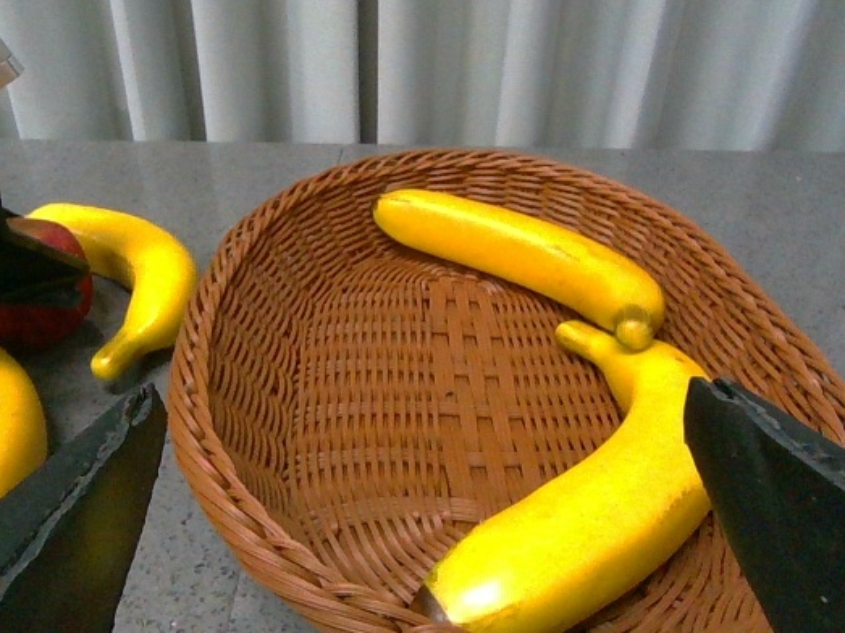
If depth keying removed only the more distant of the red apple at 34,326 and the long banana at 548,561, would the long banana at 548,561 stay in the picture? Answer: yes
If the arm drove the camera straight at either of the red apple at 34,326 or the long banana at 548,561 at the same speed, which would leave less time to stop before impact? Answer: the long banana
Imagine showing someone this image flipped left-to-right; which object would they see farther right, the long banana at 548,561 or the red apple at 34,326? Answer: the red apple
If you push the long banana at 548,561 sideways from its left side, as seen from the camera, does it move toward the gripper or away from the gripper? Answer: away from the gripper
